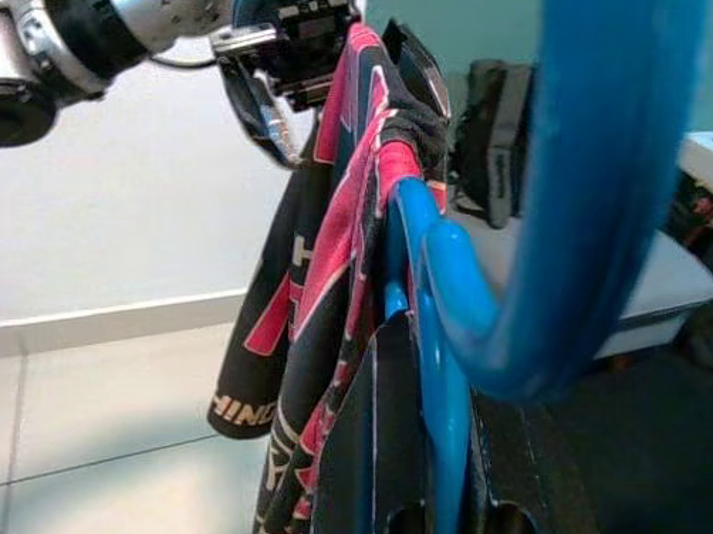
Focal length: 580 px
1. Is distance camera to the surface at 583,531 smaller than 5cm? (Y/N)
N
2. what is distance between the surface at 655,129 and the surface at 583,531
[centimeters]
4.9
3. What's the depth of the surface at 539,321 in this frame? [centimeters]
7.0
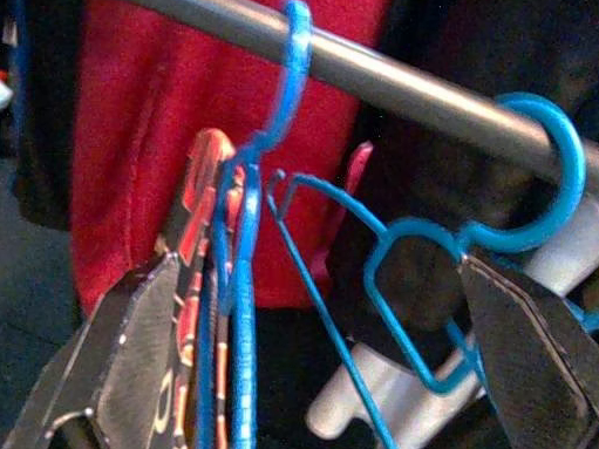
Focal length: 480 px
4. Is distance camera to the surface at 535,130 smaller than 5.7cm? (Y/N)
N
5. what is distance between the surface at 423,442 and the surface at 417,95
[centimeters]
38.7
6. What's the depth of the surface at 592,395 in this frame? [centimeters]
7.1
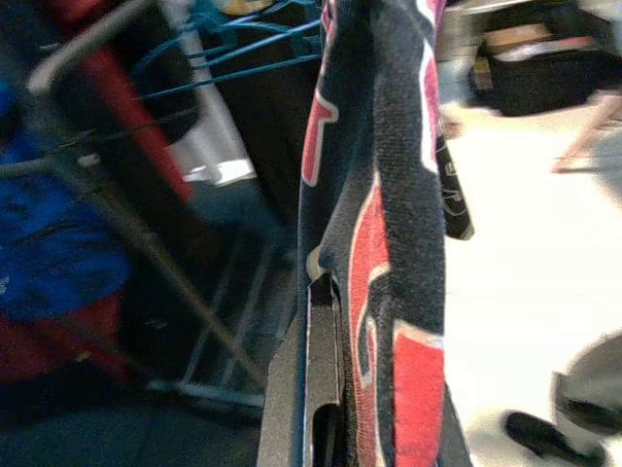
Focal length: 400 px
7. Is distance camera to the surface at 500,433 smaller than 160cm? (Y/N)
Y
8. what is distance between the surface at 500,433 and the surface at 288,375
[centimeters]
96.3
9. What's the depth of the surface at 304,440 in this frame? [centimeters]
6.4
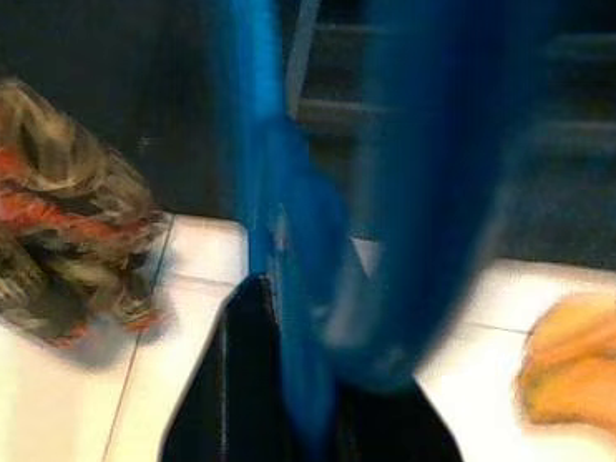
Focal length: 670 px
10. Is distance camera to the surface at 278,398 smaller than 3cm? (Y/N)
N
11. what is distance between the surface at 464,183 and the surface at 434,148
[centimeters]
0.5
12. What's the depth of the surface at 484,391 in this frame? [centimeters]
79.7
